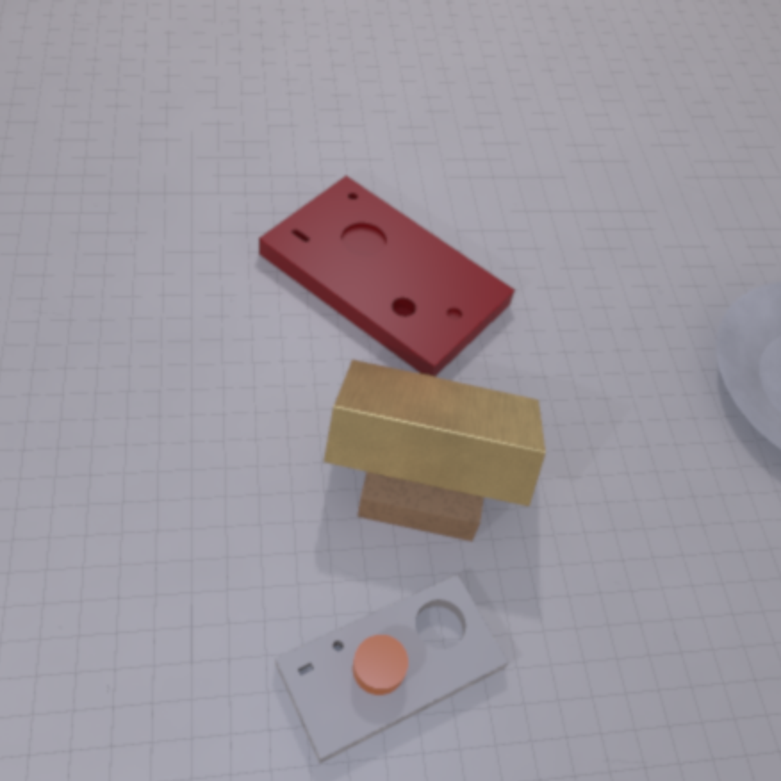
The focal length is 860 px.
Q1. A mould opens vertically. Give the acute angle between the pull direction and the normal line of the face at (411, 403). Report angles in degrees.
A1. 32

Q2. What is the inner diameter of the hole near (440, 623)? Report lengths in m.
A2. 0.030

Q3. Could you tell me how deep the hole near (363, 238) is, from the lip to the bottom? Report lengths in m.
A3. 0.005

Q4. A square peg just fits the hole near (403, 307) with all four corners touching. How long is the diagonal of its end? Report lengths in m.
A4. 0.018

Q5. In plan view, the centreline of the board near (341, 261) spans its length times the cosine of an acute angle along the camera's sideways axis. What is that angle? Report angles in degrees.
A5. 40

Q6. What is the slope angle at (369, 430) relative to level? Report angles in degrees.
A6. 58

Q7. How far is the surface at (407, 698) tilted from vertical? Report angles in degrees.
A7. 89

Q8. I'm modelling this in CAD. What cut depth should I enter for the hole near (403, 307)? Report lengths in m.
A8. 0.012

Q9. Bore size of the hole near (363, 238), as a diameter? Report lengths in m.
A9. 0.034

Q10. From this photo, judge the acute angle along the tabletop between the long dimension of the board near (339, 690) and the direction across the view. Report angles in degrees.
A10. 27

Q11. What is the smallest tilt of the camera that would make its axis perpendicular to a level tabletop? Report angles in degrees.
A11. 35

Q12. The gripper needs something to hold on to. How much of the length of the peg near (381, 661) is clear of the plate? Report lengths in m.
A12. 0.014

